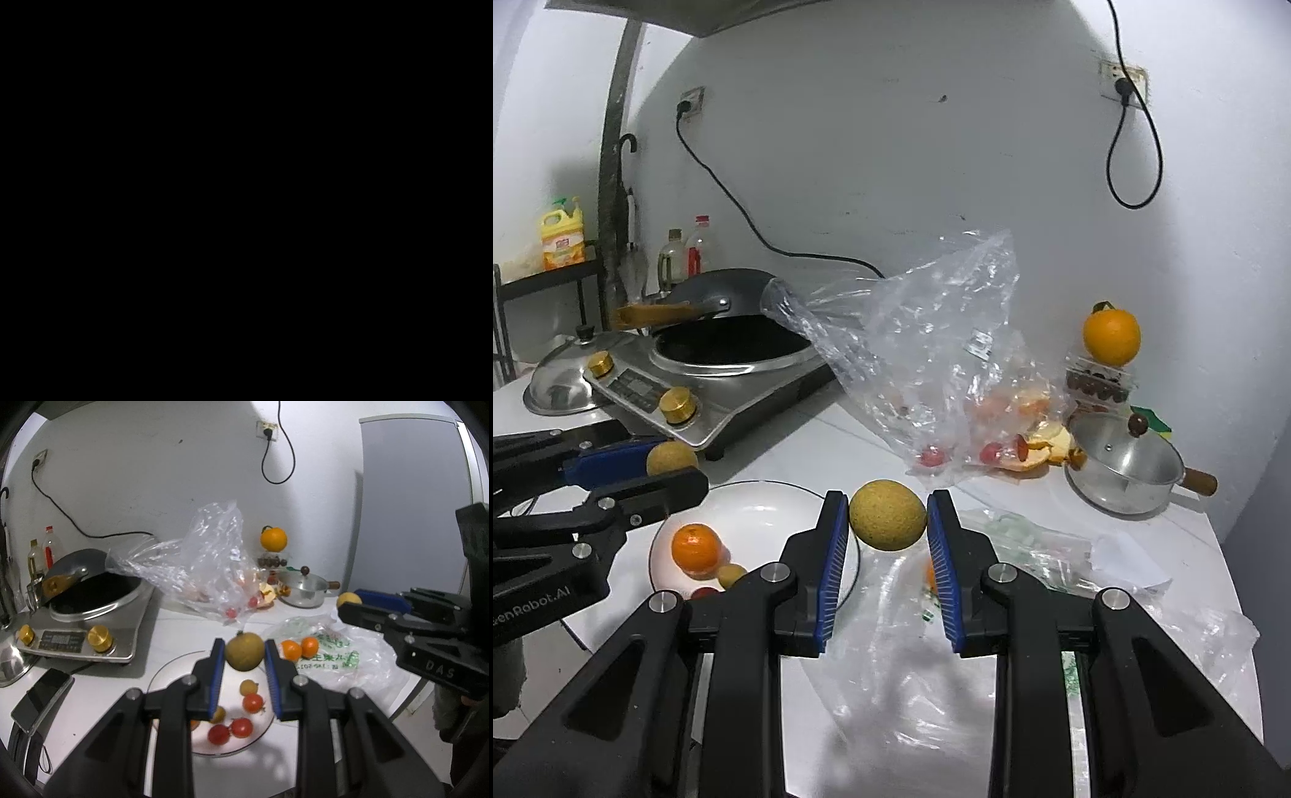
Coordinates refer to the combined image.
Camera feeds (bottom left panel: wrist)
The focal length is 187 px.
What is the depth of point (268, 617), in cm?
47.1
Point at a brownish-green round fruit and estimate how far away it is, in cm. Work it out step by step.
Location: (244, 651)
Opposite edges: (230, 666), (260, 636)
Apparent span = sqrt((260 - 230)^2 + (666 - 636)^2) = 42 px
True span: about 2.5 cm
Depth = focal length * true span / apparent span = 187 * 2.5 / 42 = 11.1 cm
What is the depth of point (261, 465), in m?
0.56
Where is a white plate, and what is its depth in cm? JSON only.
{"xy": [159, 675], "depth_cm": 23.9}
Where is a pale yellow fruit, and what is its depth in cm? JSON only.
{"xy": [348, 600], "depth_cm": 14.0}
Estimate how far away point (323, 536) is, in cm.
81.8
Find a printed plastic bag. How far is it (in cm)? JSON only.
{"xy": [336, 660], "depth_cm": 32.3}
